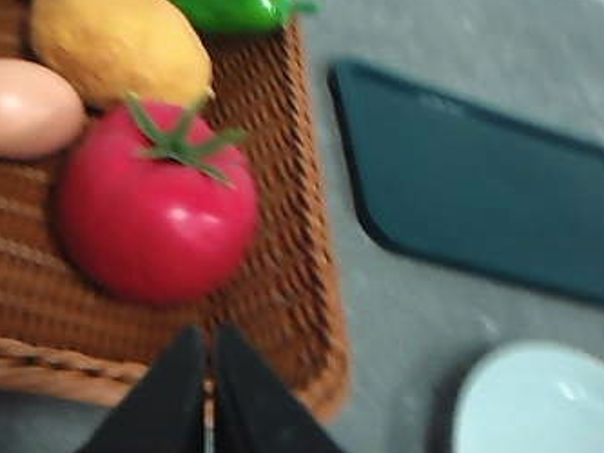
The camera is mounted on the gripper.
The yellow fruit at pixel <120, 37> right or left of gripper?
Left.
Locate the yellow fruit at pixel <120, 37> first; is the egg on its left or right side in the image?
Left.
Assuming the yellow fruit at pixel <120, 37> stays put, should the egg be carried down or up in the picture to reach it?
Up.
